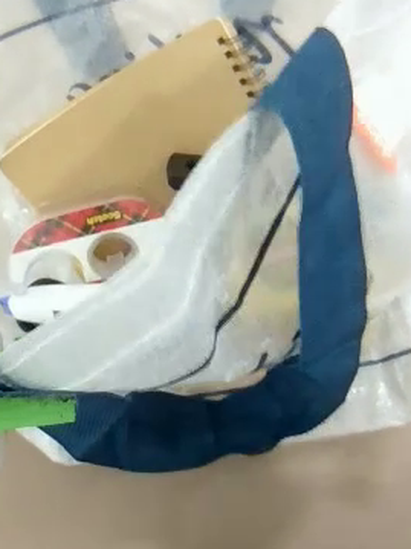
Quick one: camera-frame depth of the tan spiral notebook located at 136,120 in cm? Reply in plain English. About 28.5 cm from the camera.
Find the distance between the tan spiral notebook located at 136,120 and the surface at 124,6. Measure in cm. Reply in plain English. Around 6.1 cm.
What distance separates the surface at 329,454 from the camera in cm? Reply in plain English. Around 31.0 cm.
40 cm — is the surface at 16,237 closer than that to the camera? Yes
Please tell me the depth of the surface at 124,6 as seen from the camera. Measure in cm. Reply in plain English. Estimated at 25.0 cm.
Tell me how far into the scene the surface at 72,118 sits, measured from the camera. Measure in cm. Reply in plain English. Around 27.4 cm.
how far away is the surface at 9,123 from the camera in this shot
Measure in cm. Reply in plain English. It's roughly 27.1 cm from the lens.
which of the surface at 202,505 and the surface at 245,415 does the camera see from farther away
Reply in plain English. The surface at 202,505, it's more distant.
